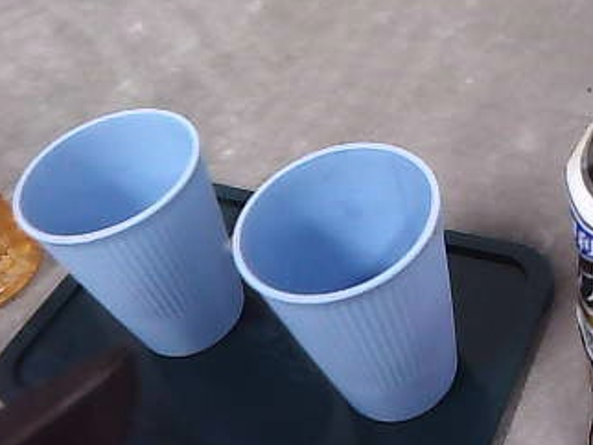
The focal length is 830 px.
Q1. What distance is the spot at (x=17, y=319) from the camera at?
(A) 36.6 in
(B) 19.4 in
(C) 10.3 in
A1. B

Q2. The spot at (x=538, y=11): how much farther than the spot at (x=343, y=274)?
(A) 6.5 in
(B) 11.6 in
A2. A

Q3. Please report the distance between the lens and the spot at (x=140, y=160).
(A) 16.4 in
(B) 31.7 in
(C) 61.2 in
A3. A

